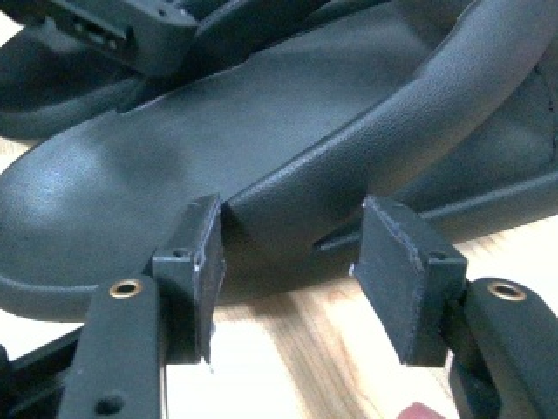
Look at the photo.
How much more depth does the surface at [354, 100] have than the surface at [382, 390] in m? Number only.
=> 0.033
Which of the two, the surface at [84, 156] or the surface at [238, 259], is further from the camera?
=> surface at [84, 156]
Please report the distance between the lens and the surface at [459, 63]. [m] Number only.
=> 0.089
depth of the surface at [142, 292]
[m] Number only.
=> 0.066
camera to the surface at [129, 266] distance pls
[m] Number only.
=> 0.117
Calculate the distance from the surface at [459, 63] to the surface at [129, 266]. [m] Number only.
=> 0.106
